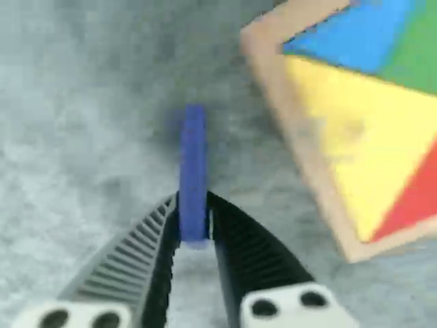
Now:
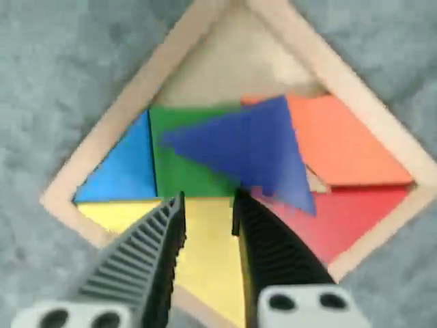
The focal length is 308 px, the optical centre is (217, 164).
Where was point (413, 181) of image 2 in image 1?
out of view
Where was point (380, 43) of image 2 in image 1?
out of view
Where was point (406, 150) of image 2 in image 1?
out of view
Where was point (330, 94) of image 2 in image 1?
out of view
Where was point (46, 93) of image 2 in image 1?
out of view
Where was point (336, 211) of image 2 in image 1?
out of view
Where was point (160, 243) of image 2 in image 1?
on the gripper
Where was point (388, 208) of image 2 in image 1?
out of view
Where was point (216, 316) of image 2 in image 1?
[352, 224]
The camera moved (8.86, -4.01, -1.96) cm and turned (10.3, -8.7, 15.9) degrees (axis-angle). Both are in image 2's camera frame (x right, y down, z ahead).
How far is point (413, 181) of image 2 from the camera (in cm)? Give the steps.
In image 1: out of view, so can't triangulate
Depth by eye ≈ 12.3 cm
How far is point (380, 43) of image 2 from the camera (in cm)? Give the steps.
In image 1: out of view, so can't triangulate
Depth by eye ≈ 11.9 cm
